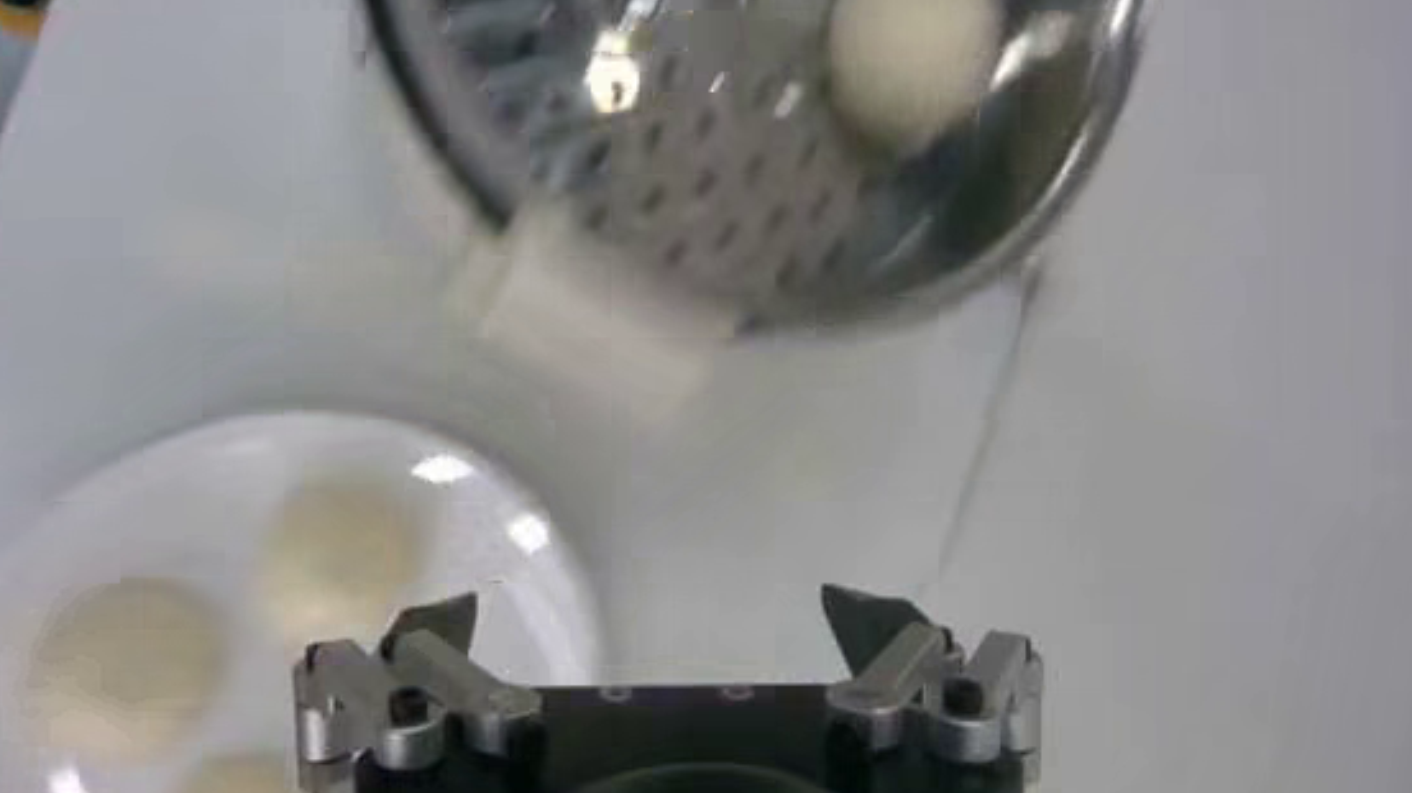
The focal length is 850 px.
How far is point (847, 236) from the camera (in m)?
0.37
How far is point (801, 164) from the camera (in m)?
0.36
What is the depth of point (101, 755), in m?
0.41
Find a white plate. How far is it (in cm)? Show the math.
Pixel: (170, 515)
Opposite edges: (158, 446), (287, 758)
Size in pixels = sqrt((287 - 158)**2 + (758 - 446)**2) = 338 px
Real size ~ 17.3 cm
Depth = focal length * real size / size in pixels = 850 * 17.3 / 338 = 43.5 cm
